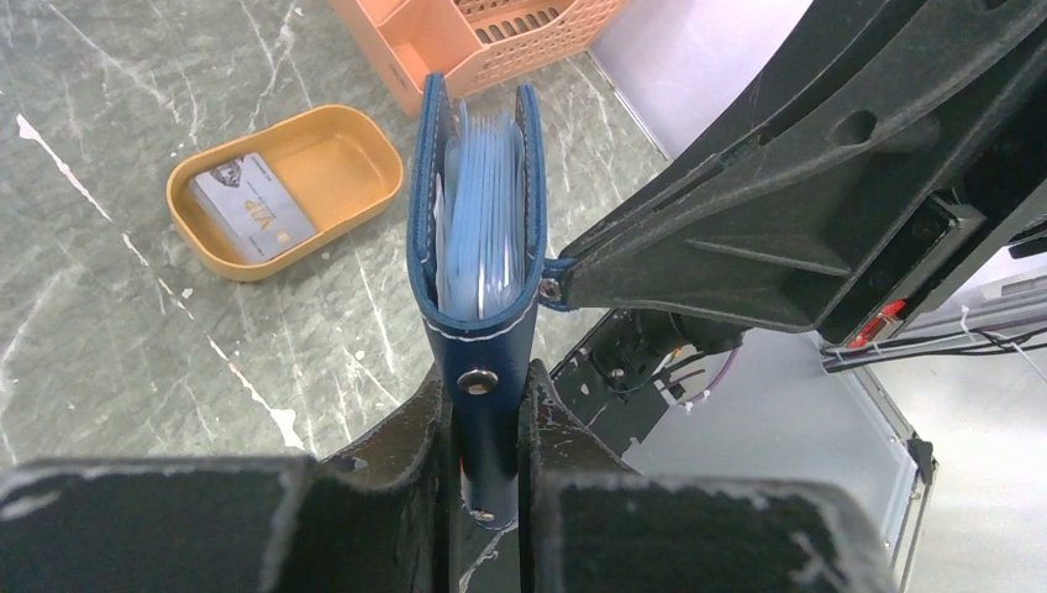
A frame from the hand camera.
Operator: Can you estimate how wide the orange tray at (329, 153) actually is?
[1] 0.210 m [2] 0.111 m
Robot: 2
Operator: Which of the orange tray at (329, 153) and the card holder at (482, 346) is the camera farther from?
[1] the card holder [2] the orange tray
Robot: 2
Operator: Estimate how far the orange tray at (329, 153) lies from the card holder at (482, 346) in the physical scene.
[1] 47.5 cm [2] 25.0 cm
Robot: 1
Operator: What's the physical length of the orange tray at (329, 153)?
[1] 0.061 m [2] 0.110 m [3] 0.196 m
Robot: 3
